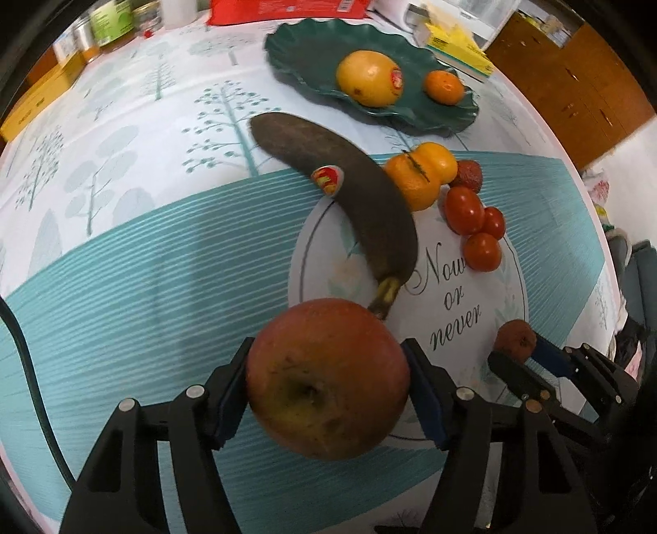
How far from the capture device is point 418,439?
0.130 meters

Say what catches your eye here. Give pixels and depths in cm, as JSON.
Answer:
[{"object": "large red-yellow apple", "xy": [329, 383], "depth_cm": 7.3}, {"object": "dark overripe banana", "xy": [349, 198], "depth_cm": 13.3}]

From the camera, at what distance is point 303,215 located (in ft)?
0.491

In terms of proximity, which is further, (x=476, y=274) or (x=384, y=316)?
(x=476, y=274)

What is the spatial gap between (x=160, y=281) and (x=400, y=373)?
13.2cm

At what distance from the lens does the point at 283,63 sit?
15.3 centimetres

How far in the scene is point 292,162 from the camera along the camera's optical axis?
148mm

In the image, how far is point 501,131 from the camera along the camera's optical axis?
246mm

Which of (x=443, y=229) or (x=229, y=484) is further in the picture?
(x=443, y=229)

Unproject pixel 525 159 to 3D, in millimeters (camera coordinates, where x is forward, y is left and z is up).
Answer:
(245, -281, 168)

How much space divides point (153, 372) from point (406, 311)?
15.4cm

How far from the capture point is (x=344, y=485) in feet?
0.375

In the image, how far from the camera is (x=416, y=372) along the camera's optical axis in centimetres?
9.0

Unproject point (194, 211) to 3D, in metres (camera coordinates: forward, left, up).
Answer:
(0.136, 0.081, 0.041)

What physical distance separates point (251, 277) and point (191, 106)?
0.538ft

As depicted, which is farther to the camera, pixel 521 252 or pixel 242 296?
pixel 521 252

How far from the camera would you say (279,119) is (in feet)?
0.446
